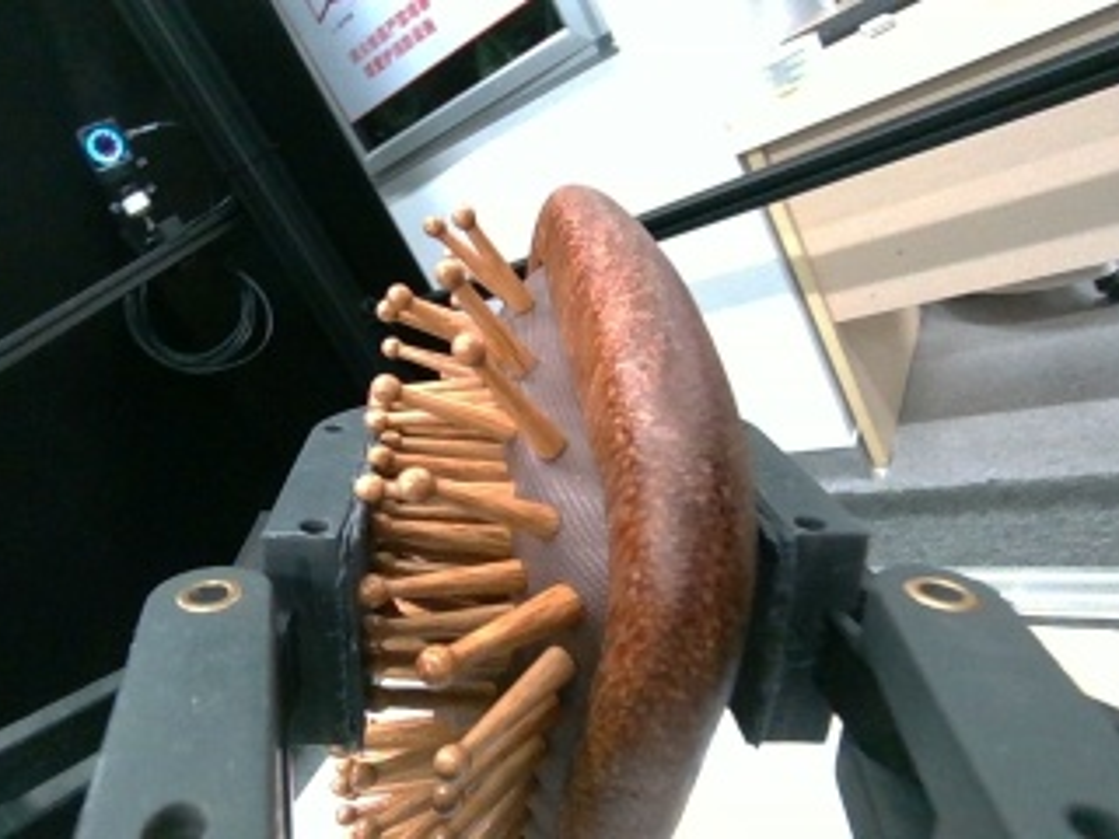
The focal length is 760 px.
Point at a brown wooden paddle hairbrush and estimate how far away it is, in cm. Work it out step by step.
Location: (557, 589)
Edges: (363, 502), (754, 533)
Size in pixels = sqrt((754 - 363)^2 + (533 - 502)^2) = 392 px
Actual size ≈ 4.4 cm
Depth = focal length * actual size / size in pixels = 760 * 4.4 / 392 = 8.5 cm
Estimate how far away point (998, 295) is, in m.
1.69
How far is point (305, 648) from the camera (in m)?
0.08
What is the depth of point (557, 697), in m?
0.08
